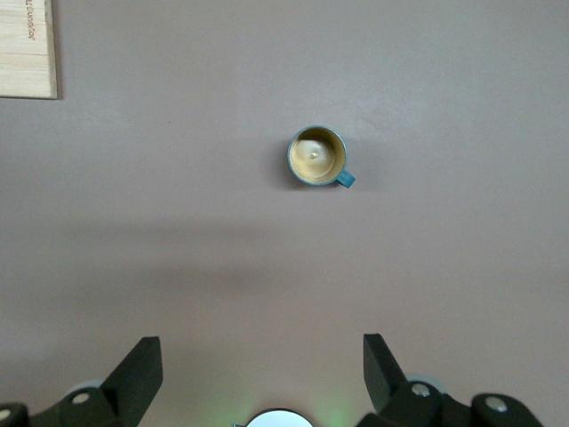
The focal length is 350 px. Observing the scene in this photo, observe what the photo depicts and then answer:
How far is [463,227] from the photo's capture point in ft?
1.907

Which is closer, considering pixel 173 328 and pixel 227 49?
pixel 227 49

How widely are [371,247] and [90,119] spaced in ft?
1.696

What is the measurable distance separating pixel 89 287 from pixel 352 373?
0.501m

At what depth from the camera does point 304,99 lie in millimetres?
554

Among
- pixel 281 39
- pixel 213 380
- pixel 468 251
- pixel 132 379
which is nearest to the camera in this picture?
pixel 132 379

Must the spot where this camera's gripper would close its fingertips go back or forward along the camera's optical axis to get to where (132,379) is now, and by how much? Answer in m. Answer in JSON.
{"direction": "back", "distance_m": 0.042}

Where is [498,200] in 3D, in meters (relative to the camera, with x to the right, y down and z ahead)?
(0.355, -0.024, 0.573)

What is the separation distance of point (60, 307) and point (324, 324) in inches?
18.91

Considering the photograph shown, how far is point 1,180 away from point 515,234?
2.895 ft

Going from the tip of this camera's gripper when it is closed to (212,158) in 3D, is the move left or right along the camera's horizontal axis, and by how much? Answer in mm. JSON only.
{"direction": "left", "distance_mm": 113}

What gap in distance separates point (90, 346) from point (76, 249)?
0.605 ft

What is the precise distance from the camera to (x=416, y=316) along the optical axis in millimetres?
608

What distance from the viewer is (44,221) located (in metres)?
0.593

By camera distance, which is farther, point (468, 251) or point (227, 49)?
point (468, 251)

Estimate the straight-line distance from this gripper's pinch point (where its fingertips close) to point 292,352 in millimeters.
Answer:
498

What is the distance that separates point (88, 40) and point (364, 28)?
439 mm

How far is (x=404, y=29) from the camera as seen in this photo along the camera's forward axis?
53.4 cm

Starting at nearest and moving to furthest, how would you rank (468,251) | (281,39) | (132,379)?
(132,379) → (281,39) → (468,251)

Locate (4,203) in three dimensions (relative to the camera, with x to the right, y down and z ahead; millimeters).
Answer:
(-487, -20, 589)

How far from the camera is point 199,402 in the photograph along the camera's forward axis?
0.643 metres

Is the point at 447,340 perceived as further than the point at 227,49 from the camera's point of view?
Yes

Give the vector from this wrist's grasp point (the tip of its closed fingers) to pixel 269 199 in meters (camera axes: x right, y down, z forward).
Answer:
(-0.018, -0.085, 0.417)

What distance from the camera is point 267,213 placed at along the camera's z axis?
1.918 ft

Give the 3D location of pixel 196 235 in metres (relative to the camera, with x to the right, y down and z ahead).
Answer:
(-0.156, 0.035, 0.593)

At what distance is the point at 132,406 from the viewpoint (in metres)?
0.121

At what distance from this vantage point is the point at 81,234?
0.596 meters
